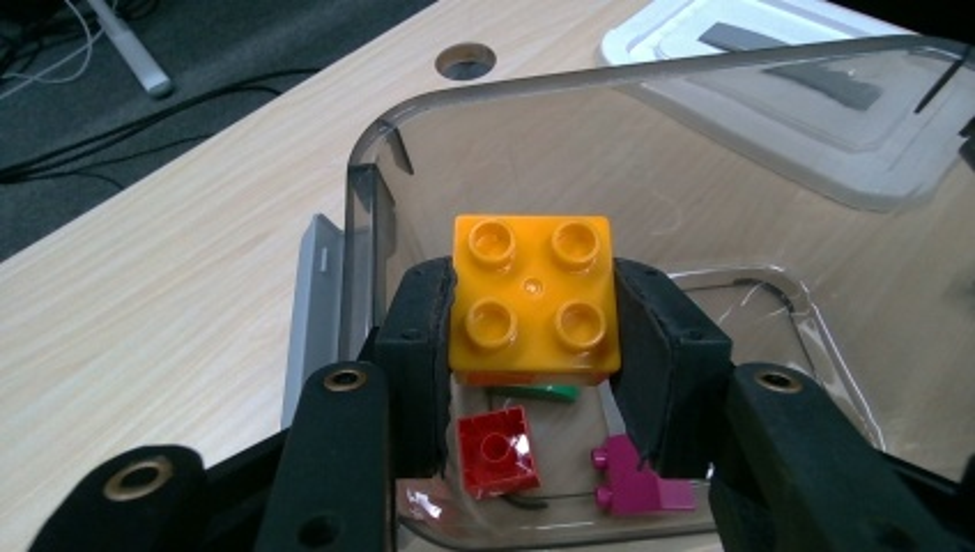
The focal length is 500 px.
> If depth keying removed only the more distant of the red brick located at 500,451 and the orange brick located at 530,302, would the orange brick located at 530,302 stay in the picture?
Yes.
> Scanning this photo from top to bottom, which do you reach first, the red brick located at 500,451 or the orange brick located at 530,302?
The orange brick.
